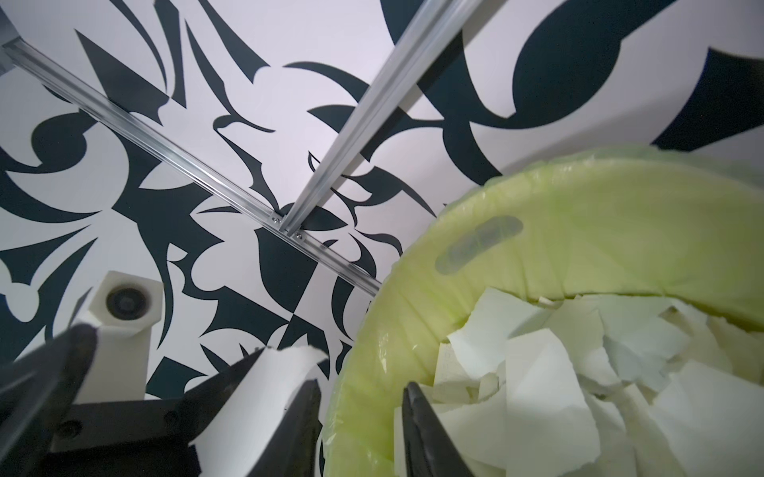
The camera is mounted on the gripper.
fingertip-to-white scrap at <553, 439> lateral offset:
127 millimetres to the right
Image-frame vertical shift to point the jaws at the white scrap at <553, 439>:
down
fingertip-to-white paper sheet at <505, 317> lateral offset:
129 millimetres to the right
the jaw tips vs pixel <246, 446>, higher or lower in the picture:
higher
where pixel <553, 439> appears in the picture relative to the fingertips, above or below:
below
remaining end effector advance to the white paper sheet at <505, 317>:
135 millimetres
